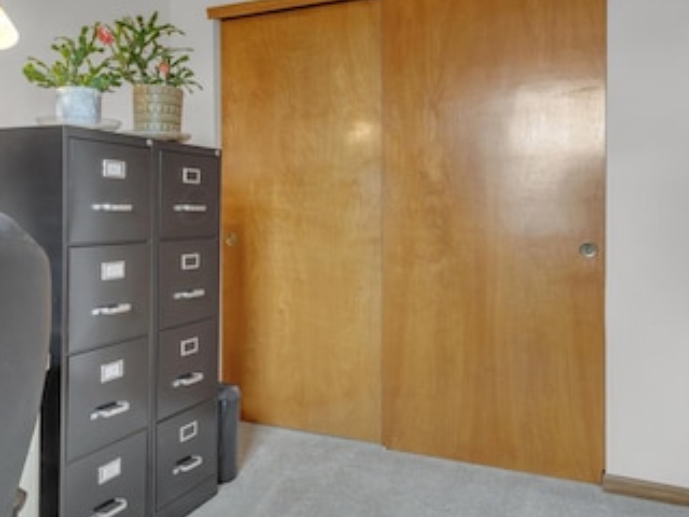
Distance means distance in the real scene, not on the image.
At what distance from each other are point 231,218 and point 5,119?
1182 millimetres

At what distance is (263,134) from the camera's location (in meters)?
3.13

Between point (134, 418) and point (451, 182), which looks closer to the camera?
point (134, 418)

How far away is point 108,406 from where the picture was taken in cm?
193

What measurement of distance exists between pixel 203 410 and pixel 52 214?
0.98m

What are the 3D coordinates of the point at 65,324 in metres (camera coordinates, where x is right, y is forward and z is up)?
(-0.79, 1.76, -0.18)

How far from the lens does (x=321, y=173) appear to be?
3.05 m

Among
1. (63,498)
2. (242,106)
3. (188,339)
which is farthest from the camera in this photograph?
(242,106)

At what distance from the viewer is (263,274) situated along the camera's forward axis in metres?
3.20

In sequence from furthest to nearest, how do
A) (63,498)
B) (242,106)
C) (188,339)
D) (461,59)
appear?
(242,106)
(461,59)
(188,339)
(63,498)

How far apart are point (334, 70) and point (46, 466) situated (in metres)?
2.05

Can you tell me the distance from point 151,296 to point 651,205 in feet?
6.12

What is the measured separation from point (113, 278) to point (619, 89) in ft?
6.49

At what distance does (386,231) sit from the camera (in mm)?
2889

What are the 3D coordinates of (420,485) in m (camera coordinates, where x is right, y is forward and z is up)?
(0.29, 2.59, -0.88)

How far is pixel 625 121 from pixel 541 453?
1.36 metres

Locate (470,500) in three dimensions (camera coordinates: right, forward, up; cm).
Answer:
(46, 246, -89)

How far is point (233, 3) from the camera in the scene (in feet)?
10.2

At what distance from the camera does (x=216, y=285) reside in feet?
7.89

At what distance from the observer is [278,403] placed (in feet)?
10.6

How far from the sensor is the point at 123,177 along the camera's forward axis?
1.92m

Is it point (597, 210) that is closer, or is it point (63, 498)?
point (63, 498)

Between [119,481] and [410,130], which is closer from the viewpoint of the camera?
[119,481]
